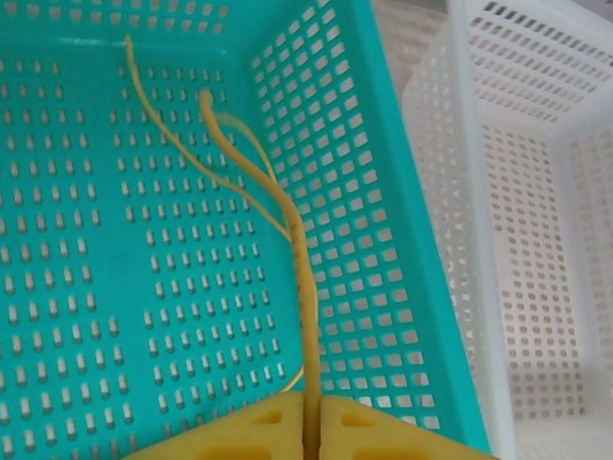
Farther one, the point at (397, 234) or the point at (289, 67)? The point at (289, 67).
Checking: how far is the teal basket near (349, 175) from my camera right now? 26.5 cm.
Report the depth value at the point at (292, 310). 30.6 cm.
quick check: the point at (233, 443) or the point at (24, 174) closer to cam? The point at (233, 443).
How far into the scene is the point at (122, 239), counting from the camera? 27.1 cm.
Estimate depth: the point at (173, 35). 30.8 cm.
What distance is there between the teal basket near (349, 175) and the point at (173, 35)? 14.9 cm.
